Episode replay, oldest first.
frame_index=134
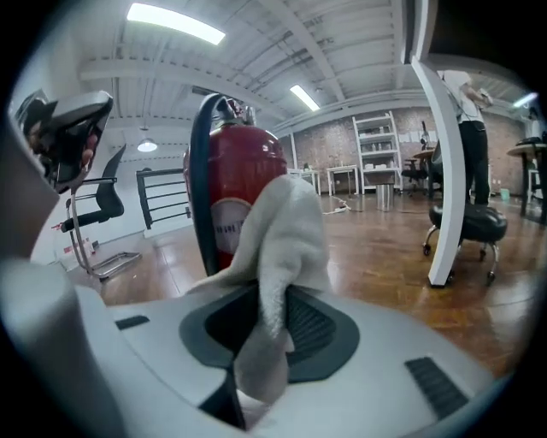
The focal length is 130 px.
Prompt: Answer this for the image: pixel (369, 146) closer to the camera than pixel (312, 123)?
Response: yes

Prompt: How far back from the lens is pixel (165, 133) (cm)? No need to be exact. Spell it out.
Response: three hundred twenty-eight centimetres

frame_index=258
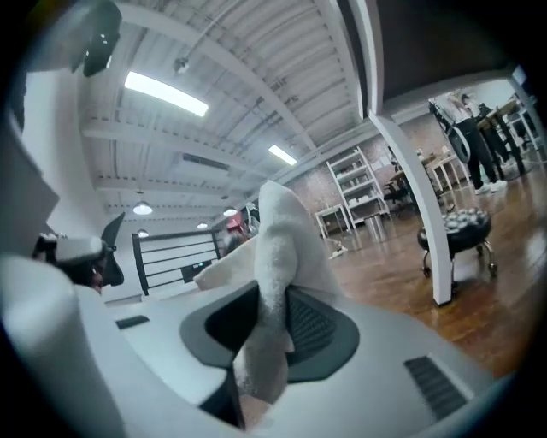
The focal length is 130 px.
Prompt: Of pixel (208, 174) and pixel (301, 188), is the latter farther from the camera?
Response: yes

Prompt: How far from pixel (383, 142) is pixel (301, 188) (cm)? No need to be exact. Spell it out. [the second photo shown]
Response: three hundred twenty-one centimetres

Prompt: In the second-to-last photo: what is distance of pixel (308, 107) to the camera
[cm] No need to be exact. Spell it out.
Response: three hundred forty-two centimetres

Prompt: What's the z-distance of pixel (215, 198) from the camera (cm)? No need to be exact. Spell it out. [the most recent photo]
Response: five hundred seventy-five centimetres

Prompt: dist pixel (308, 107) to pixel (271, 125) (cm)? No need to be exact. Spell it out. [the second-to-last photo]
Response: one hundred forty-nine centimetres

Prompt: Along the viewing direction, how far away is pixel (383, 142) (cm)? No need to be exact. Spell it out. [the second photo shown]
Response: three hundred centimetres

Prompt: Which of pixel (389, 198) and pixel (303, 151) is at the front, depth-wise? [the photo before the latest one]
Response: pixel (389, 198)

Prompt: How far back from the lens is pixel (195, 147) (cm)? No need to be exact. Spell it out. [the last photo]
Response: two hundred forty-eight centimetres

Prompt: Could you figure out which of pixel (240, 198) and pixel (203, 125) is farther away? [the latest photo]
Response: pixel (240, 198)

